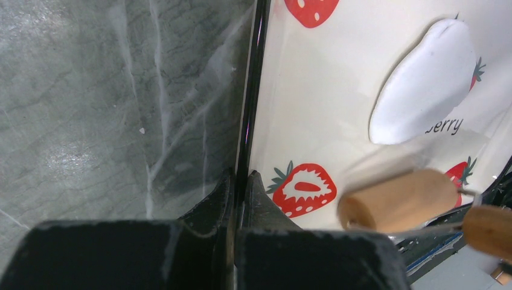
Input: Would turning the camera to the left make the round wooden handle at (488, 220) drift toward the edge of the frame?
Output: yes
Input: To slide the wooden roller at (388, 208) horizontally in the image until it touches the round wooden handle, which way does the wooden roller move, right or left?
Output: right
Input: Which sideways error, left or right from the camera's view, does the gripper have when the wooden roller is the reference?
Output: left
